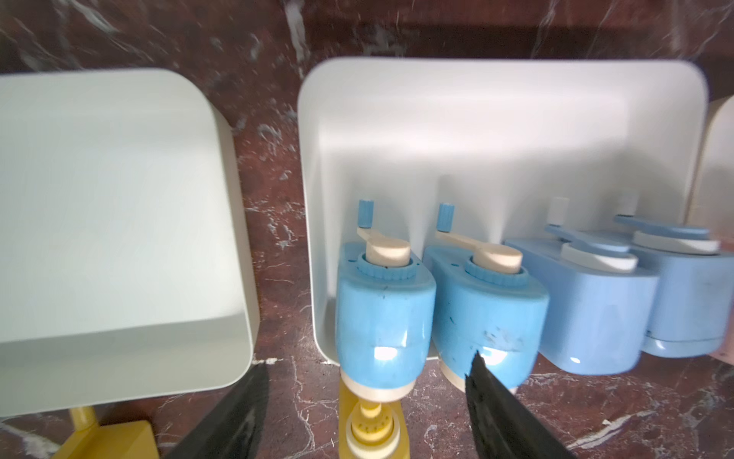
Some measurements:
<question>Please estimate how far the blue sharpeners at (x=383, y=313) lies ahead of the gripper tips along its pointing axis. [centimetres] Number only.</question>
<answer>3.3</answer>
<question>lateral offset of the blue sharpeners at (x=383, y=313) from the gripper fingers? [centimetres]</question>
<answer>0.8 right</answer>
